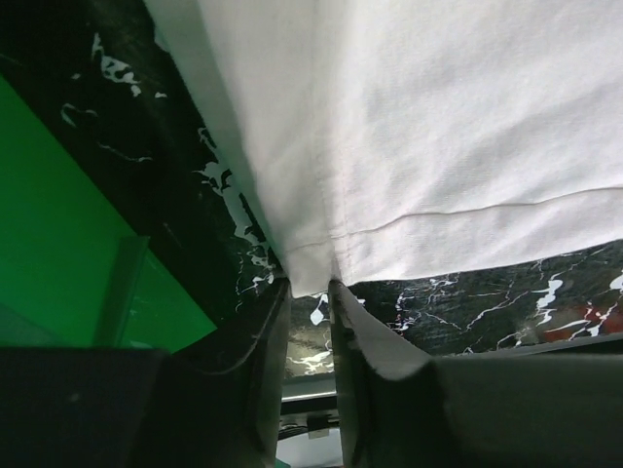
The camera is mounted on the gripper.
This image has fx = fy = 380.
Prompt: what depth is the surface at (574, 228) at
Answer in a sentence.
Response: The surface at (574, 228) is at a depth of 12.7 centimeters.

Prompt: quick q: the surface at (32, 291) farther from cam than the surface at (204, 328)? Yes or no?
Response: No

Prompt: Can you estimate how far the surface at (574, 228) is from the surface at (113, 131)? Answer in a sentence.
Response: Measured in 3D, the distance from the surface at (113, 131) to the surface at (574, 228) is 14.4 centimeters.

